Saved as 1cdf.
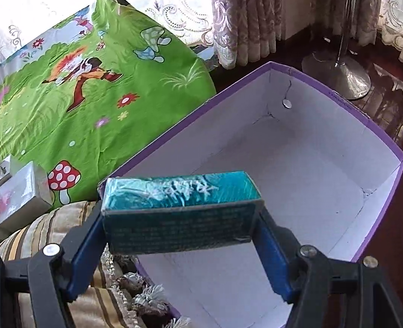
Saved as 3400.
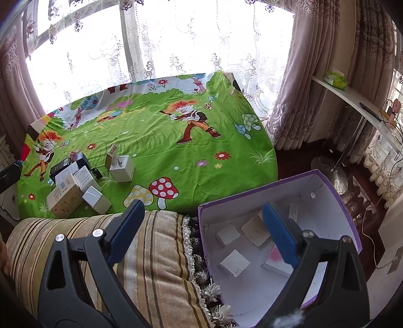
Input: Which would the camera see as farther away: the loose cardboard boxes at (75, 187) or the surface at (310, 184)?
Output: surface at (310, 184)
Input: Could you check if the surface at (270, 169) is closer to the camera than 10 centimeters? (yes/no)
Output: no
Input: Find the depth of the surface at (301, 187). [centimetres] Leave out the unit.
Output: 34.0
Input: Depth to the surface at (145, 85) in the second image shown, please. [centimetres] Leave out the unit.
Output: 63.4
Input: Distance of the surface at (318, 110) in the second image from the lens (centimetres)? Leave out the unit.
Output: 90.6
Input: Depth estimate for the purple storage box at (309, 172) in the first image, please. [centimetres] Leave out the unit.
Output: 33.4
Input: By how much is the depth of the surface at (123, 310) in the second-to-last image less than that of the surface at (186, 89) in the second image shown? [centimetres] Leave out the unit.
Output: 48.7
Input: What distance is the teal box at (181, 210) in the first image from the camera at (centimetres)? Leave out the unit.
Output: 9.3
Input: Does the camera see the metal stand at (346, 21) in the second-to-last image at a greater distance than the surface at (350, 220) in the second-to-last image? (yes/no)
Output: yes
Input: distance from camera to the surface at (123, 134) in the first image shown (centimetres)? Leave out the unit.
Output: 29.6
